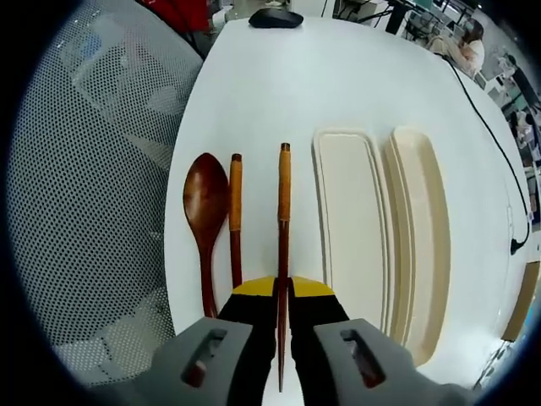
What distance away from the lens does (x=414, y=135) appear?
0.426 feet

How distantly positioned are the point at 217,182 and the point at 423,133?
0.228m

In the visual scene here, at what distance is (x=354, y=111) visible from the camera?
0.511 ft

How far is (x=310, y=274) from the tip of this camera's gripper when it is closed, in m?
0.013

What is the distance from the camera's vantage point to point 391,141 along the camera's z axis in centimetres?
13.1

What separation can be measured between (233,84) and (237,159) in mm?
104

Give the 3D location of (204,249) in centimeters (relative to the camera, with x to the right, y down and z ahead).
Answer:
(-5.6, 3.8, 12.1)

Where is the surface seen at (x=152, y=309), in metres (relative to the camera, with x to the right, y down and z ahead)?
(-0.126, 0.110, 0.117)

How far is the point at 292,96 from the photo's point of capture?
16.1 centimetres

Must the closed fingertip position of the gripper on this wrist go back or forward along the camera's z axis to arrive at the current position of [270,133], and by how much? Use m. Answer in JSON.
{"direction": "forward", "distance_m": 0.023}

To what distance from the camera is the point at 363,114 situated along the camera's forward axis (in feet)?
0.509

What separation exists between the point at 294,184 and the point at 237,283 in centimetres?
8.8

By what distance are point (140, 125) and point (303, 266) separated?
0.654 ft

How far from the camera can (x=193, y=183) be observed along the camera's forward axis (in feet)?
0.407

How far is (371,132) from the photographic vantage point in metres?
0.149

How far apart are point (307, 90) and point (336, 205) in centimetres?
12.3

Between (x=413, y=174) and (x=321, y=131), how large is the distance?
0.096m

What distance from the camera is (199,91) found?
0.170 meters

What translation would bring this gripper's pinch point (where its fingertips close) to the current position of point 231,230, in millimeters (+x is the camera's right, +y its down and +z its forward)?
(-47, -31, 1)

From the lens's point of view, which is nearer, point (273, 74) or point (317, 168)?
point (317, 168)

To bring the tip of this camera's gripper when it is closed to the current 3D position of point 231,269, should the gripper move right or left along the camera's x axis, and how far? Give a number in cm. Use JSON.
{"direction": "left", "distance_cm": 4.8}

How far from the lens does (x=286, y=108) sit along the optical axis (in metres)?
0.157

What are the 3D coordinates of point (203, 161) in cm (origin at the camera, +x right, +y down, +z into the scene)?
(-5.9, -2.7, 12.7)

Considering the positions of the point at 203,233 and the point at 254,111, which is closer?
the point at 203,233

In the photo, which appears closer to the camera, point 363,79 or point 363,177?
point 363,177
